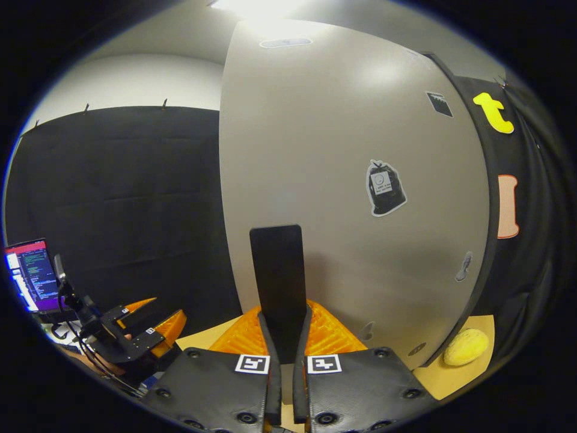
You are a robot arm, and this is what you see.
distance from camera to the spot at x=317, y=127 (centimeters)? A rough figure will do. approximately 15 centimeters
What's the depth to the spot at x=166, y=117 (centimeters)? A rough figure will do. approximately 68 centimeters
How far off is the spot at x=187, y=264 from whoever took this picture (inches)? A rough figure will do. approximately 30 inches
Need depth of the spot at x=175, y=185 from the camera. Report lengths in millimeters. approximately 741 millimeters
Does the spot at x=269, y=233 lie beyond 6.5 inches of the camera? no
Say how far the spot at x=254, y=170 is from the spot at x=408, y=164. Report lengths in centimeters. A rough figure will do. approximately 13 centimeters
